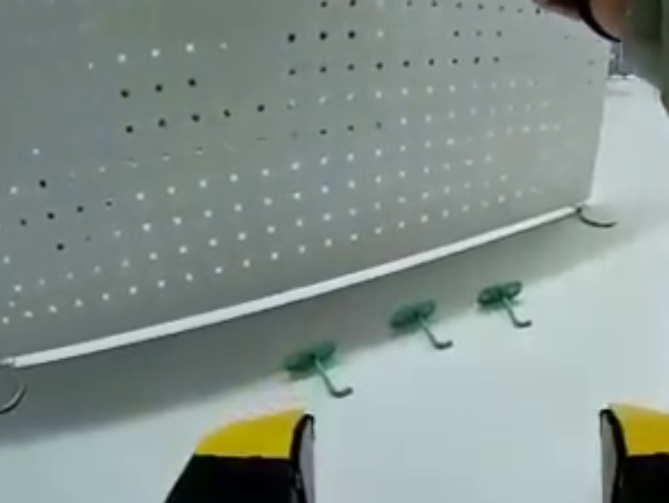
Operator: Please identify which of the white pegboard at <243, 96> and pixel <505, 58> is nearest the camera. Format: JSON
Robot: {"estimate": "white pegboard at <243, 96>"}
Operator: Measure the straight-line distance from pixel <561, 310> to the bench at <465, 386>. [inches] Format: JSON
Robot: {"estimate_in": 5.2}
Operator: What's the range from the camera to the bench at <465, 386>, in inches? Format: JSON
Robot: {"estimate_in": 12.9}
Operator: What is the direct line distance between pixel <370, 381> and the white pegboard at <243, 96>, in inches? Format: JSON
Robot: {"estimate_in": 9.0}
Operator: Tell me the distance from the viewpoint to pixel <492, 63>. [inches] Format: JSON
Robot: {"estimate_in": 15.9}
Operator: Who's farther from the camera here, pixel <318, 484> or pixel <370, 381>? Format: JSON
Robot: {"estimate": "pixel <370, 381>"}
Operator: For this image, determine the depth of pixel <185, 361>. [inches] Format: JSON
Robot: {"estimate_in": 14.5}
